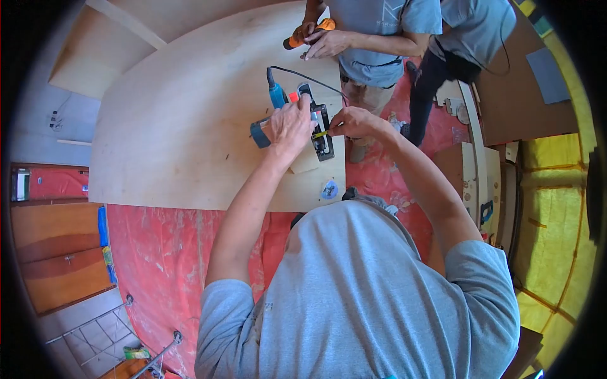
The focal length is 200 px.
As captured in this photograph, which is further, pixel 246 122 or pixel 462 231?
pixel 246 122

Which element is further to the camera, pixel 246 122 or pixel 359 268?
pixel 246 122

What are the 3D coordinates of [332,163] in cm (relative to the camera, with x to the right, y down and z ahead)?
(10.4, -12.1, 72.0)

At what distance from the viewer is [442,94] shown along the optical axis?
1.33 meters

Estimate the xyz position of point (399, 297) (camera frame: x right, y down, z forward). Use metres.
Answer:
(0.119, 0.127, 0.200)

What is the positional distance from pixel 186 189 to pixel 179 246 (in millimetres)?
1310

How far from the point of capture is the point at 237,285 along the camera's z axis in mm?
302

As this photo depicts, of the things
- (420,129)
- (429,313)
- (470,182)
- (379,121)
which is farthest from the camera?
(420,129)

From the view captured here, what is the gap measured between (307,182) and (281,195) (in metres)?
0.11

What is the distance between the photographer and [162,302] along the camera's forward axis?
180.7 cm

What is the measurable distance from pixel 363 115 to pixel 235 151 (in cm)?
55.7

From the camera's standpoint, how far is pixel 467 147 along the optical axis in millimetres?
977

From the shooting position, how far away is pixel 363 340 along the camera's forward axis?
0.17m

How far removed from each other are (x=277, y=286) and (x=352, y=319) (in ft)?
0.42

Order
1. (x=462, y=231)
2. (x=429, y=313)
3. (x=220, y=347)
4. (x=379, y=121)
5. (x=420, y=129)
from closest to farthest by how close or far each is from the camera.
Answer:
(x=429, y=313), (x=220, y=347), (x=462, y=231), (x=379, y=121), (x=420, y=129)

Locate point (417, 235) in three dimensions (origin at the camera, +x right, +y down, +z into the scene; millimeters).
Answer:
(941, 330, 1412)

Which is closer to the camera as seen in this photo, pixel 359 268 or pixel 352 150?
pixel 359 268

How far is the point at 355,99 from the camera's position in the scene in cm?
99.6

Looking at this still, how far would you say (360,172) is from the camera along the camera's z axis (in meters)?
1.49

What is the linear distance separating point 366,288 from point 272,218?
1416 millimetres

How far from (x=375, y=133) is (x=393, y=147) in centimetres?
5.1

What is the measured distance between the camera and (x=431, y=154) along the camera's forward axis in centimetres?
148.8

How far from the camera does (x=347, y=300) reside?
0.23 metres
